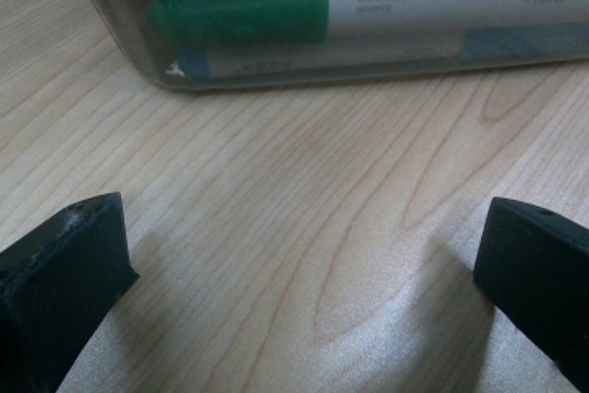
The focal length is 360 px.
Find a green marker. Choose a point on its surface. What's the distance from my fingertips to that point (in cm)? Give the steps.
Where the fingertips would meet: pixel (298, 220), depth ≈ 11.4 cm
Green marker: pixel (195, 23), depth ≈ 9.6 cm
Forward = object depth - fingertip depth = 9.6 - 11.4 = -1.8 cm
Right of the fingertips ≈ -2.9 cm
Down from the fingertips ≈ -5.4 cm
Total distance = √(forward² + right² + down²) = √((-1.8)² + (-2.9)² + (-5.4)²) = 6.4 cm
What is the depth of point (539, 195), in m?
0.110
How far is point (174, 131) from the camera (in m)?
0.117
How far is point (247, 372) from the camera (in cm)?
8.9
